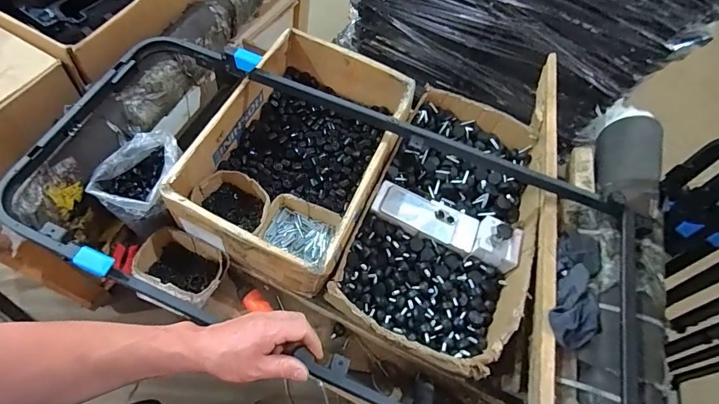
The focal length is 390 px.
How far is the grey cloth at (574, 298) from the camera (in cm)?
69.7
